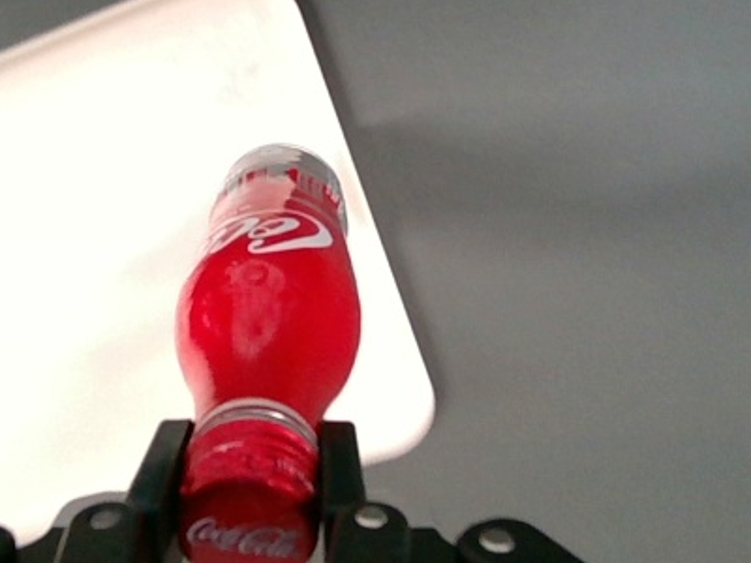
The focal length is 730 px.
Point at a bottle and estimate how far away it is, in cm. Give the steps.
Position in the image: (269, 299)
Edge pixels: (181, 365), (352, 365)
Apparent size = 352 - 181 = 171 px
Physical size ≈ 4.0 cm
Depth = focal length · physical size / apparent size = 730 · 4.0 / 171 = 17.1 cm
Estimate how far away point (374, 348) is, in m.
0.38
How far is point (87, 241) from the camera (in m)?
0.38
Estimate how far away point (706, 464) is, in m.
0.38
